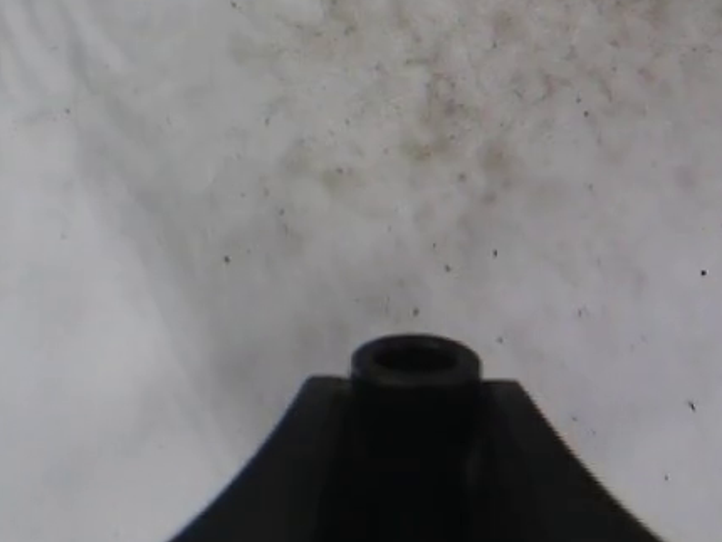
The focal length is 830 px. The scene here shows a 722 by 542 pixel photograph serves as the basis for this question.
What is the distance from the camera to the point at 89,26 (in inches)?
10.77

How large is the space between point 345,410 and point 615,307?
0.194 m

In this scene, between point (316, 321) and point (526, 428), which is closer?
point (526, 428)

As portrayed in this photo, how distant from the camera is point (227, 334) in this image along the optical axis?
0.264 meters

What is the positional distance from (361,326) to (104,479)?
8.8 cm

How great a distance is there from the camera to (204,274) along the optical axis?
0.872 ft

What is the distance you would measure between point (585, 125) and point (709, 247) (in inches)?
2.40

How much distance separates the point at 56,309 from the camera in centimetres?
25.9

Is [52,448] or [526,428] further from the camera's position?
[52,448]

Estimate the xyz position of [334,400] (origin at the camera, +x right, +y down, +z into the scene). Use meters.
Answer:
(-0.003, 0.016, 0.108)

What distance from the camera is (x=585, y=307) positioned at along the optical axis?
0.279m

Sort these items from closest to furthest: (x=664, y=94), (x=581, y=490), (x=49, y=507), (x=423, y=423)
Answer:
(x=581, y=490) → (x=423, y=423) → (x=49, y=507) → (x=664, y=94)

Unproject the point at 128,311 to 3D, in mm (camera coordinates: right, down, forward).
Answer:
(-72, 12, 262)

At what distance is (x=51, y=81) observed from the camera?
0.884 ft

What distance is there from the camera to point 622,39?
0.296 metres

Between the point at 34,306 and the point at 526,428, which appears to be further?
the point at 34,306

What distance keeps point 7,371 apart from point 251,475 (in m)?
0.190

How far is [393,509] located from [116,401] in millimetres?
165

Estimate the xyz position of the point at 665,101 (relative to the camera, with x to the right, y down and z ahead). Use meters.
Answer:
(0.111, -0.061, 0.294)

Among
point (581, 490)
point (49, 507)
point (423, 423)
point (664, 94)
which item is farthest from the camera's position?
point (664, 94)

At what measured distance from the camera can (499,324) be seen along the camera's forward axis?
0.275 m

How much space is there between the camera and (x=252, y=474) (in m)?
0.091

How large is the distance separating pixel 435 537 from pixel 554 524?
1.40 inches
